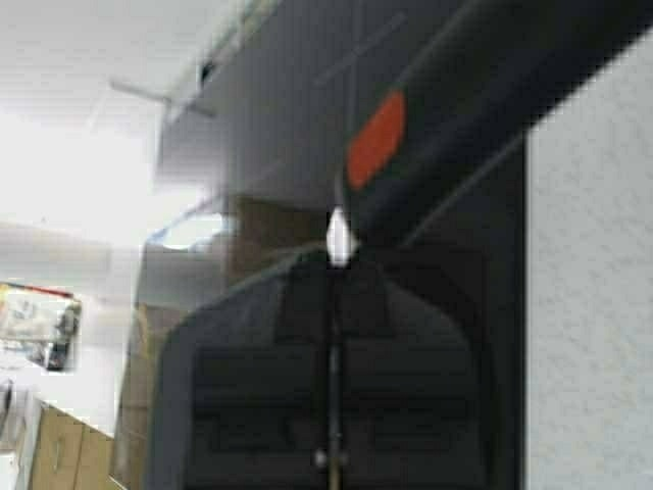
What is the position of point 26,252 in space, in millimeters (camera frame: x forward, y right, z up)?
(1075, -546, -40)

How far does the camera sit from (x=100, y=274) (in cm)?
113.3

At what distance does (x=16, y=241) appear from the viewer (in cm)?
106.6

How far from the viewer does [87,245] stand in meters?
1.124

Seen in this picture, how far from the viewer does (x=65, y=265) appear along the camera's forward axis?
1.105m

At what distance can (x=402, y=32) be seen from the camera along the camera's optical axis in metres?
0.390

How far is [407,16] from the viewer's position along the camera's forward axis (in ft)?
1.272

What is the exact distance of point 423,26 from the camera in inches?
14.63

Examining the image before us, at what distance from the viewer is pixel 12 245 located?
106.3 centimetres

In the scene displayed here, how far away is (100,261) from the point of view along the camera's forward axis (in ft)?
3.721
